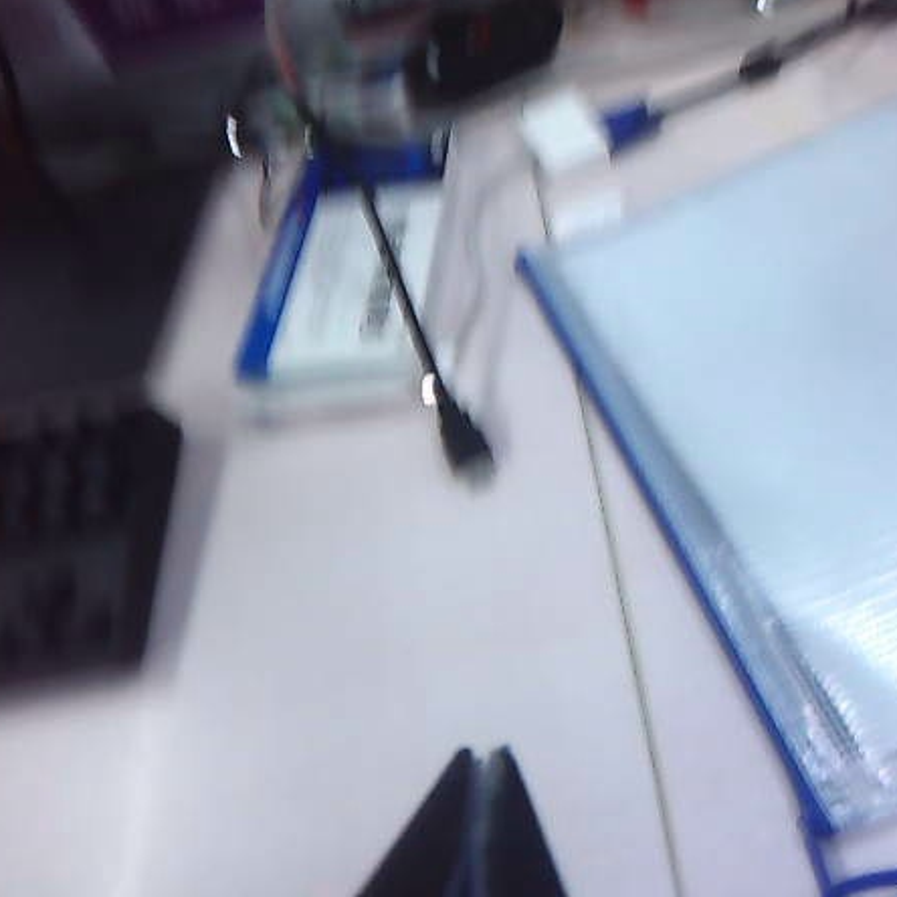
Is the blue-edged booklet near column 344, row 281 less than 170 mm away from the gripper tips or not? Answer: No.
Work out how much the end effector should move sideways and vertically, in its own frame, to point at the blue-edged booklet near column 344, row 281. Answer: Left 115 mm and down 94 mm.
